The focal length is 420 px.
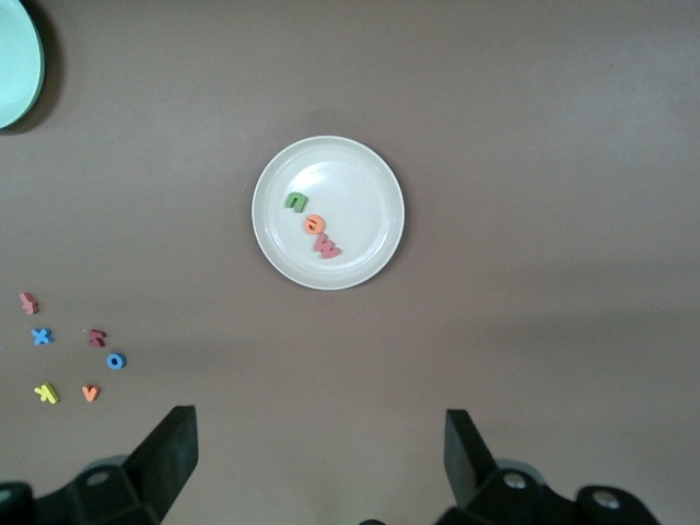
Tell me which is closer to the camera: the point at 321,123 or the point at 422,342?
the point at 321,123

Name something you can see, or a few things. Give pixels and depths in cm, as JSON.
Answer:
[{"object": "beige plate", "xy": [361, 182], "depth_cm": 55.4}]

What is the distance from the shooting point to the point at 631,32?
1.627ft

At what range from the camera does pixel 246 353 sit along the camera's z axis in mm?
624

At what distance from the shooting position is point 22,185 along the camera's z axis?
60.6 cm

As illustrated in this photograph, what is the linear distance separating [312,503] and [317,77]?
0.63 metres

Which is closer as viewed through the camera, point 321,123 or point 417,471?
point 321,123

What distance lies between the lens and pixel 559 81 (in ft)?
1.68

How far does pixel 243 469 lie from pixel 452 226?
49.4cm

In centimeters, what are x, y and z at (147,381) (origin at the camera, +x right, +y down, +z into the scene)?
(-31.8, 18.1, 65.0)

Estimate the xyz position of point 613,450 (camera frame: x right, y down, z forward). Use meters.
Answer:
(0.371, 0.265, 0.598)

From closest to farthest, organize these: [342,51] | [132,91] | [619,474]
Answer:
[342,51] → [132,91] → [619,474]

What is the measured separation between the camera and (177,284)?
61.3 cm

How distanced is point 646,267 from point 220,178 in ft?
1.89

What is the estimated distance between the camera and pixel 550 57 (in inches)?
20.03

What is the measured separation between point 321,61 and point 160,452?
1.699 ft

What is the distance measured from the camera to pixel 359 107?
54.1cm

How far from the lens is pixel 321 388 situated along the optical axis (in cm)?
62.4
